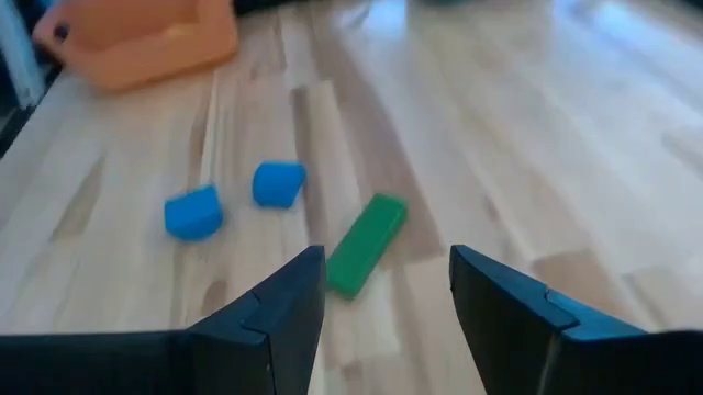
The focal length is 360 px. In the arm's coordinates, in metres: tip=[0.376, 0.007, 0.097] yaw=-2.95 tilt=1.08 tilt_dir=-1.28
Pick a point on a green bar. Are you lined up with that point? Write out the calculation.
Green bar: pixel (367, 244)
Spot straight below the gripper: (412, 363)
Offset right in the picture: about -0.021 m
Offset up in the picture: about 0.068 m
Picture right, in the arm's axes = (cos(yaw), sin(yaw)) = (cos(-2.95), sin(-2.95)) = (-0.982, -0.190)
Picture up, in the arm's axes = (-sin(yaw), cos(yaw)) = (0.190, -0.982)
Move = offset right * picture right + offset up * picture up = -0.021 * (-0.982, -0.190) + 0.068 * (0.190, -0.982) = (0.034, -0.063) m
New position = tip + move = (0.376, 0.007) + (0.034, -0.063) = (0.410, -0.056) m
Distance to move = sqrt(0.034^2 + (-0.063)^2) = 0.072 m
Lined up (within 0.02 m)? 0.072 >= 0.02, so no
